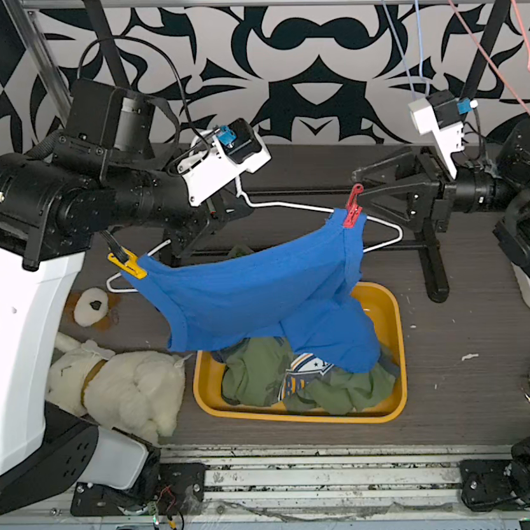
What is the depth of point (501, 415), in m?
0.832
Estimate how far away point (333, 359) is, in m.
0.783
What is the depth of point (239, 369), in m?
0.806
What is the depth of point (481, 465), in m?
0.771
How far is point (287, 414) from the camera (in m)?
0.825
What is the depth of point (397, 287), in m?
0.982
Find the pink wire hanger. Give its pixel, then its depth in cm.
(503, 77), 115.3 cm
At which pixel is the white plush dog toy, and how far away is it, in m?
(140, 394), 0.741 m
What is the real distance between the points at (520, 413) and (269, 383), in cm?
44.3
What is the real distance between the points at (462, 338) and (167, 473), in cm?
57.2
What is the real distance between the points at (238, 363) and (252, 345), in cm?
3.7
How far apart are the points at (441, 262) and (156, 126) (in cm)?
73.0
